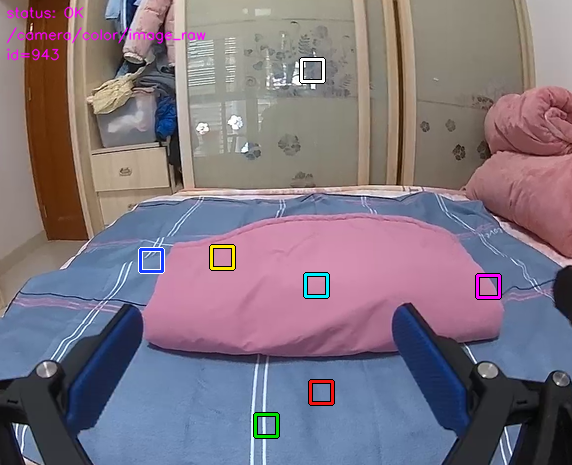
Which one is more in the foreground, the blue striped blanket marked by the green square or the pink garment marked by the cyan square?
blue striped blanket
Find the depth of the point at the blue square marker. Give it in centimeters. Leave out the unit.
63.9
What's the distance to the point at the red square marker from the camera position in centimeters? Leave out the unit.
35.4
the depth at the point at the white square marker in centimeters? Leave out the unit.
116.6
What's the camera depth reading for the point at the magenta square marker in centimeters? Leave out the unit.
44.1
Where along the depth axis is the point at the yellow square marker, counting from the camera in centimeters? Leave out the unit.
52.8
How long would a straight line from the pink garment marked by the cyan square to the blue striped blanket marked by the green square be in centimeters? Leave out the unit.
20.3
